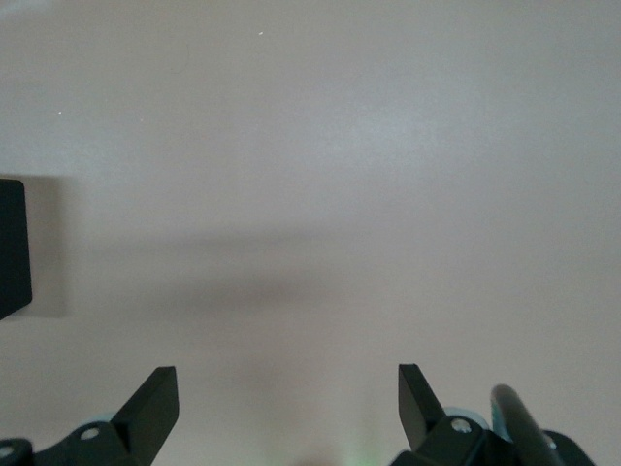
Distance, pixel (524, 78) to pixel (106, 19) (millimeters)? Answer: about 672 millimetres
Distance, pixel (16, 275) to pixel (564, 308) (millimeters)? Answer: about 931 millimetres
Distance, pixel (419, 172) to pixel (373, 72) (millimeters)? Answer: about 176 millimetres
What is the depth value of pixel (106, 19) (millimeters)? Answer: about 595 millimetres
